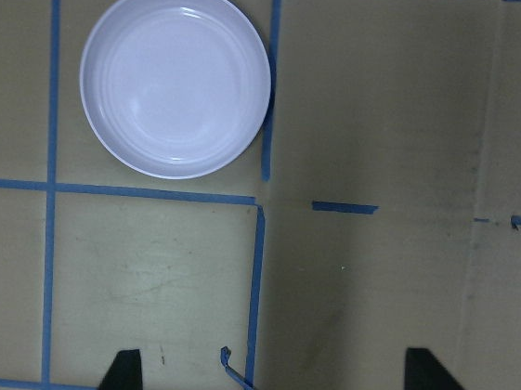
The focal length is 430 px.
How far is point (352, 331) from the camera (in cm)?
49.9
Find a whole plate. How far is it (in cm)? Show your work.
Position in the image: (175, 79)
Endpoints: (79, 81), (270, 81)
Apparent span = 270 - 79 = 191 px
Actual span: about 20.2 cm
Depth = focal length * actual span / apparent span = 430 * 20.2 / 191 = 45.5 cm
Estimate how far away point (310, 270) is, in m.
0.492
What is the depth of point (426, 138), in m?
0.475
